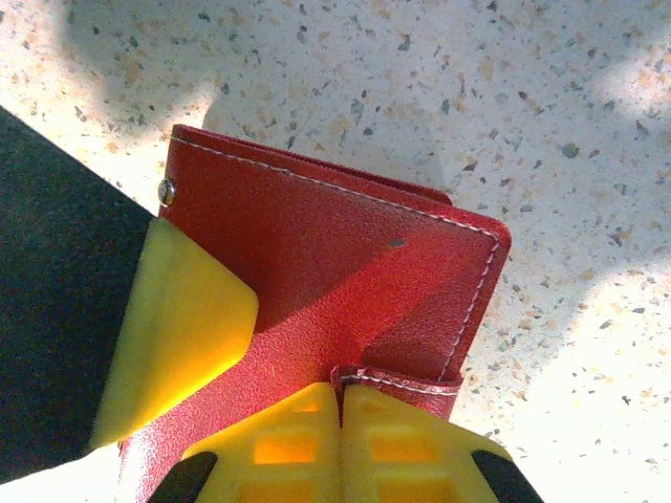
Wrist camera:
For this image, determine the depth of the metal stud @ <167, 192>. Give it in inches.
I'd estimate 3.8 in.
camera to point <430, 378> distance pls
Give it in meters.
It's roughly 0.095 m from the lens.
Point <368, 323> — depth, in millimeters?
Maybe 94 mm.
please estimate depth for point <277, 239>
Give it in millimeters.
It's roughly 93 mm from the lens.
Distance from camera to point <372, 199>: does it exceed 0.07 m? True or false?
true
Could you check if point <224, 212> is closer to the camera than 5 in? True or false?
true
